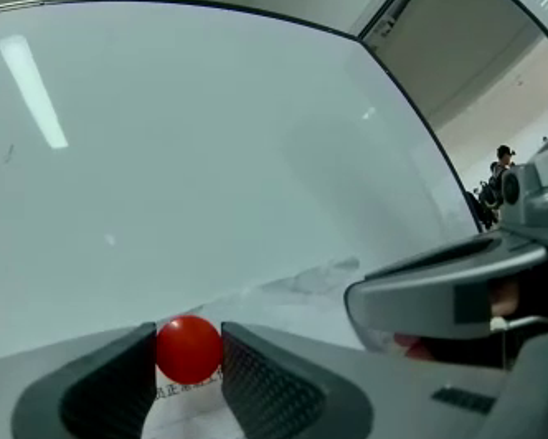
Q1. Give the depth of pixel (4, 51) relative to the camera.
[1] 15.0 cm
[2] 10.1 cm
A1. 2

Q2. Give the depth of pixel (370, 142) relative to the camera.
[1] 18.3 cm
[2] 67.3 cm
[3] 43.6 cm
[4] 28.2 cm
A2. 4

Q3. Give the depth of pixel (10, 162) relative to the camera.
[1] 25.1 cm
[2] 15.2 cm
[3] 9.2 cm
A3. 3

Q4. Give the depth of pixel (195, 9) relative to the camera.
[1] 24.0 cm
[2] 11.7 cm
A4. 1

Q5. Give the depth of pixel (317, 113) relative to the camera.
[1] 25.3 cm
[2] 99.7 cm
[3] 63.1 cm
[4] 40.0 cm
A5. 1

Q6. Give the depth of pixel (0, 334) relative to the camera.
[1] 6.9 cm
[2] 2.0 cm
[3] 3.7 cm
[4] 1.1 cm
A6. 1

